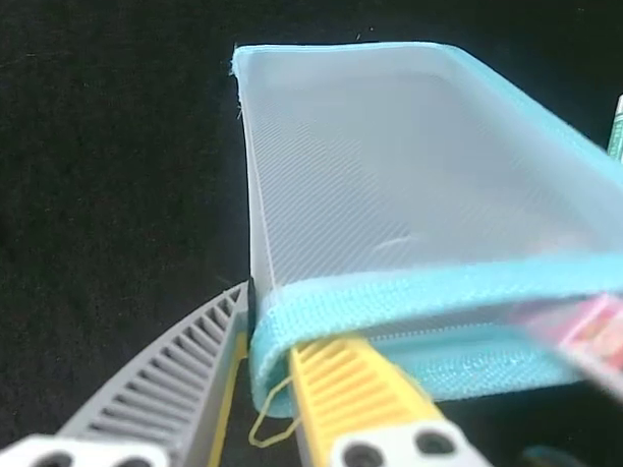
1. Which is nearer in depth, the point at (130,331) or the point at (551,370)?
The point at (551,370).
2. How far does the camera sit from the point at (411,453)?
7.4 cm.
3. The point at (114,250) is how far from the camera?
27.0 cm.
4. What's the z-distance of the point at (51,190) from the camera?
27.4 cm.
5. Estimate how far from the lens the point at (75,310) is.
26.7 cm.
6. If I'm looking through this camera, how far away is the point at (23,337)?
26.6 cm.
7. What is the Euclidean distance between the point at (114,250) and the point at (51,190)?
5.3 cm.
